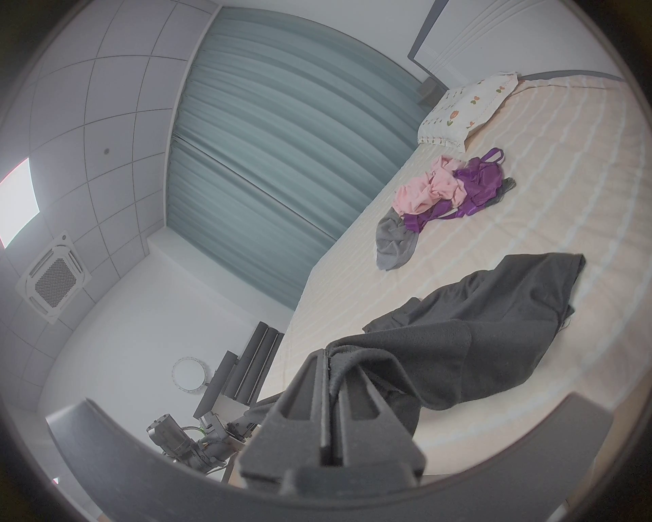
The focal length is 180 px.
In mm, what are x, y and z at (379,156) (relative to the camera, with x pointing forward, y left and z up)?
(1370, -478, 919)

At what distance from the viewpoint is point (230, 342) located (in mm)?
2377

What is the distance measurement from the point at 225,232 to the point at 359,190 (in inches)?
73.18

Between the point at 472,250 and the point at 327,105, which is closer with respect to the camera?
the point at 472,250

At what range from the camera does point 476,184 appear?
332 millimetres

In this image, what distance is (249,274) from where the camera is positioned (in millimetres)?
2651

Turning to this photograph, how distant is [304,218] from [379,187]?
2.759 feet

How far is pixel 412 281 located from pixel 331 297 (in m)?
0.516

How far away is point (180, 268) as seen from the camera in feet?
7.550

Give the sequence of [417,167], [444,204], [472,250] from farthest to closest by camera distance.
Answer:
[417,167], [444,204], [472,250]

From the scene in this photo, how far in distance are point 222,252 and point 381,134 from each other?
261.0 centimetres

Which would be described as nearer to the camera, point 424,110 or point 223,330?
point 424,110

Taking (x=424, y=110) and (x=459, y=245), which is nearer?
(x=459, y=245)

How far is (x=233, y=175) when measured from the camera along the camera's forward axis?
1726 mm

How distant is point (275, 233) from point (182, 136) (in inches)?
69.71

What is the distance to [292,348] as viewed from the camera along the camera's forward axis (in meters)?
0.934

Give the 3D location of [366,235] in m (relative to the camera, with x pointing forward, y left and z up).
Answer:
(0.983, -0.232, 0.148)

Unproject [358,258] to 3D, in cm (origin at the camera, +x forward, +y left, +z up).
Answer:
(89.3, -16.7, 1.6)

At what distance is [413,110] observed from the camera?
1083 millimetres

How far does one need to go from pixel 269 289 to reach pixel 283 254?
83.1cm

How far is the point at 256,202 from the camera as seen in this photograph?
6.159ft

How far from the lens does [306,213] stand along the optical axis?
6.050ft

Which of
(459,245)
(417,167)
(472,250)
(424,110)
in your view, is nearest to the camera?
(472,250)
